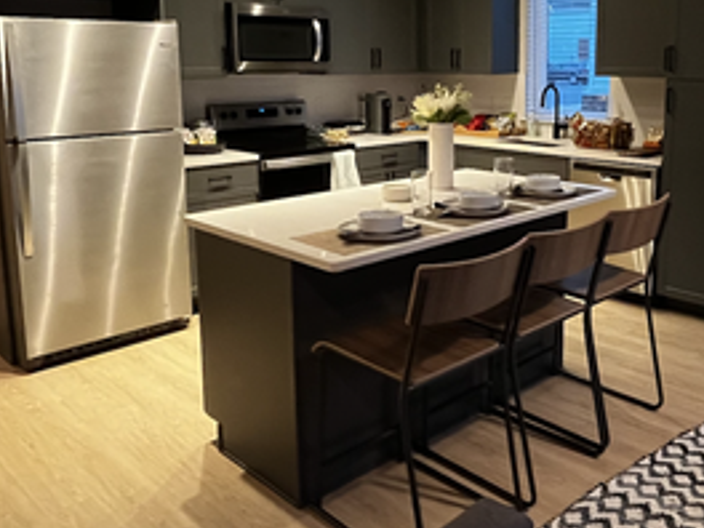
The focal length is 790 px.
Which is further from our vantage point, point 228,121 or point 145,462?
point 228,121

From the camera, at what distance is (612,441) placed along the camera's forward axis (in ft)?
9.96

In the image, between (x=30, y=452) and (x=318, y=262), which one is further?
(x=30, y=452)

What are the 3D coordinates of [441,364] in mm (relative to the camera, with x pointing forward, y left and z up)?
(2421, -286, -306)

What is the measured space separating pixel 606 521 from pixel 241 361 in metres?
1.36

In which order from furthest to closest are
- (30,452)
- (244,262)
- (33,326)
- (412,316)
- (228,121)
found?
(228,121), (33,326), (30,452), (244,262), (412,316)

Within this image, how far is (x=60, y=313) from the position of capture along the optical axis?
4032 millimetres

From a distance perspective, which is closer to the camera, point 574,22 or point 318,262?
point 318,262

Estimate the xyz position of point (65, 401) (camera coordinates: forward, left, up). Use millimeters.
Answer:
(3679, 1235, -598)

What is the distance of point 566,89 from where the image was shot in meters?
5.46

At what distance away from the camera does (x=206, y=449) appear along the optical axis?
10.4 feet

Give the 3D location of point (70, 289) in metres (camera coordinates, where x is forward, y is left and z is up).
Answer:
(4.05, 1.34, -0.12)

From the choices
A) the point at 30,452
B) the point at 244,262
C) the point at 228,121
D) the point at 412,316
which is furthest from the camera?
the point at 228,121

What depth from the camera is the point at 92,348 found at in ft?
14.0

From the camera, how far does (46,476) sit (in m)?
3.04

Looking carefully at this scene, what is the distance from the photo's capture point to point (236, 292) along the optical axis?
2.79 meters

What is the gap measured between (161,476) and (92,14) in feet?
8.88

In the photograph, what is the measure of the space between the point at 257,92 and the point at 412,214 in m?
2.89

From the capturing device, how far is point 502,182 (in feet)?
11.3

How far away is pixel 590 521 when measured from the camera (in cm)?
253

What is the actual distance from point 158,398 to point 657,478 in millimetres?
2146

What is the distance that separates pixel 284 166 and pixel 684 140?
7.74 ft

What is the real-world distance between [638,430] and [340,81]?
12.1 ft
